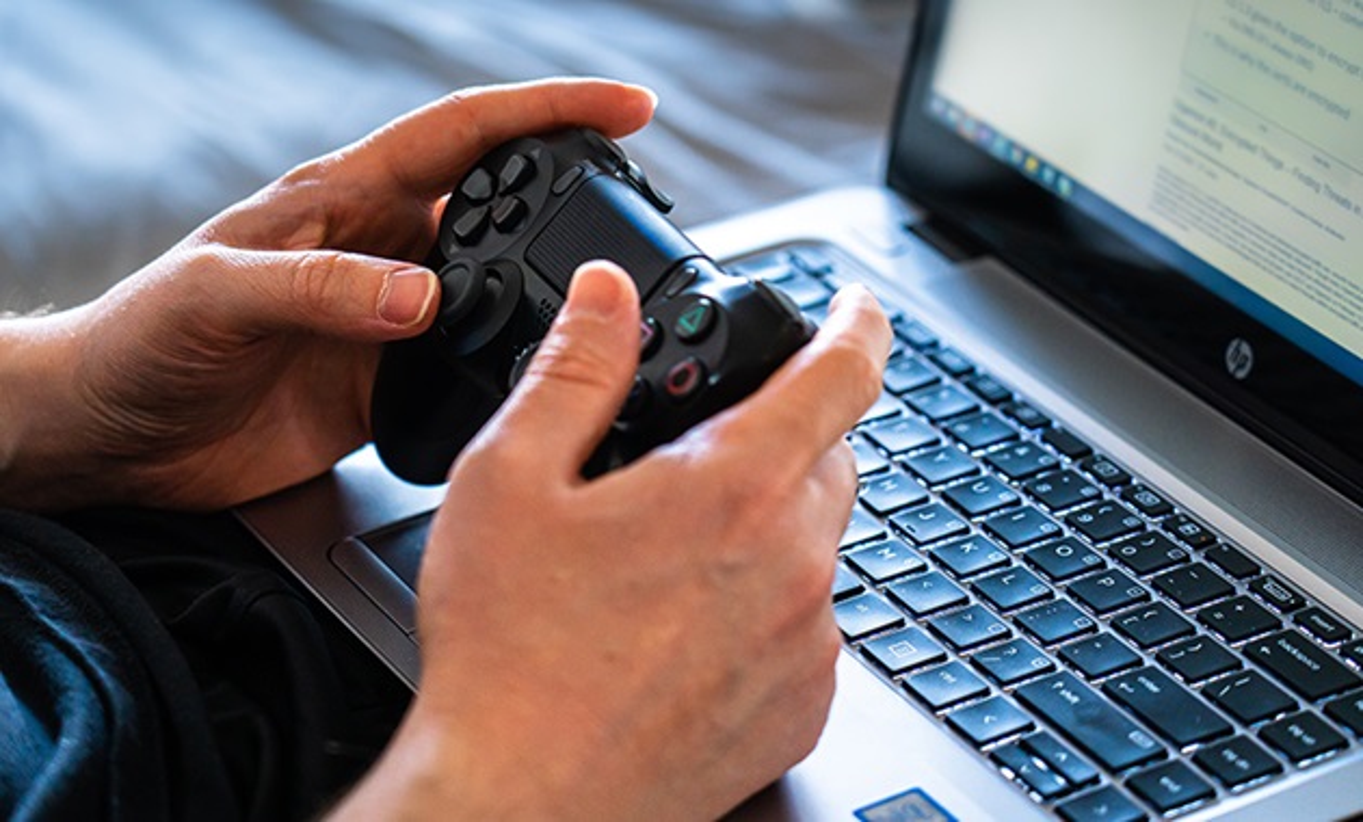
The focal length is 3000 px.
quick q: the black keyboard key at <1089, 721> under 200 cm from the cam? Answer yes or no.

Yes.

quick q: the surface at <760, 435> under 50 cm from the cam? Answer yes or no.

No.

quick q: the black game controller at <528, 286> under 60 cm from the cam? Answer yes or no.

No.

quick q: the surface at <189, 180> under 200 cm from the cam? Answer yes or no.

Yes.

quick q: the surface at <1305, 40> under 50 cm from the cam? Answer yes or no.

No.

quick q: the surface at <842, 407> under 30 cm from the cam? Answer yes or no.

No.

